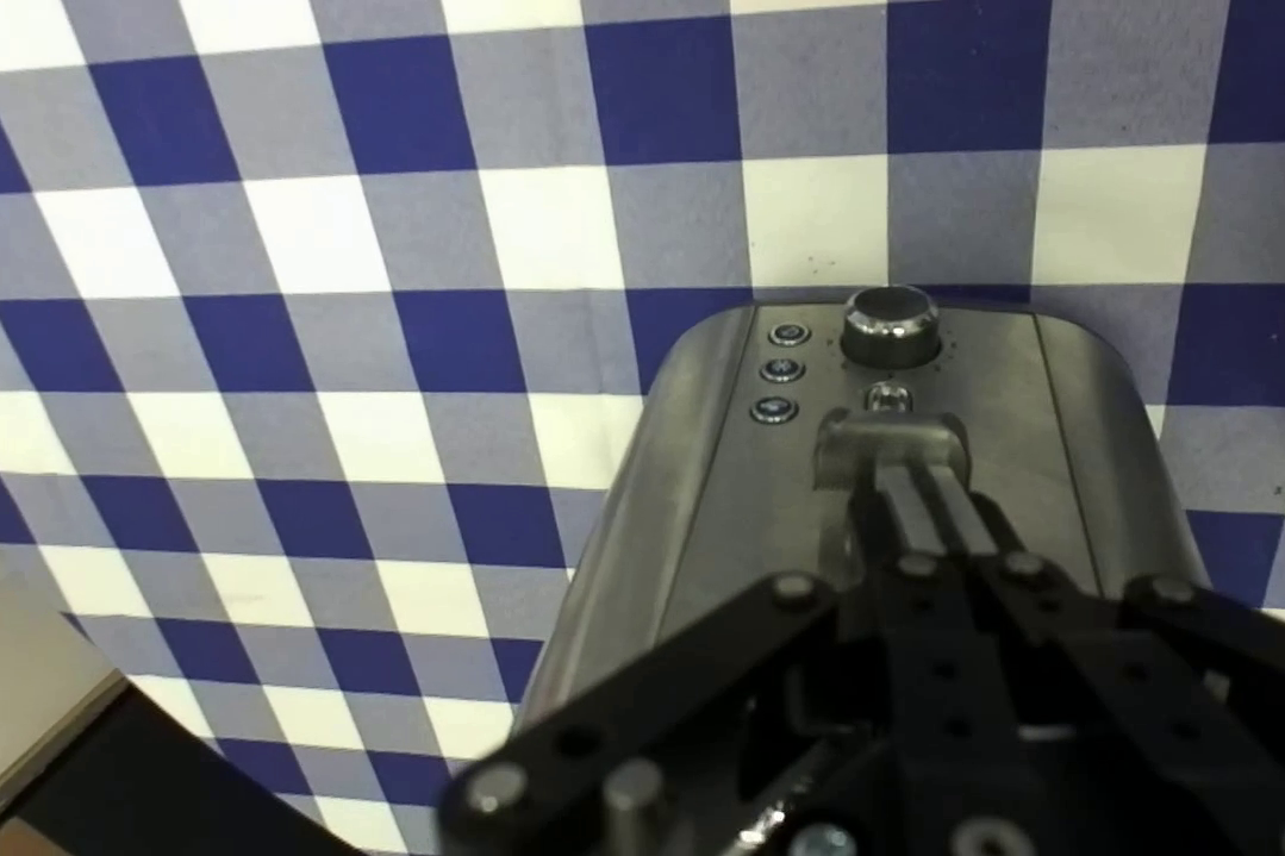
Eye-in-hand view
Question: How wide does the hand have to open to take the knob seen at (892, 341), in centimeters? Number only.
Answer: 2.3

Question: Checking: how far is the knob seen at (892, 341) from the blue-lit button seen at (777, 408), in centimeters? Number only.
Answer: 3.4

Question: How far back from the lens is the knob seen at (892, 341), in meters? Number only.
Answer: 0.218

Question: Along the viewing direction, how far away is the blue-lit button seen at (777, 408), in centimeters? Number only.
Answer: 21.2

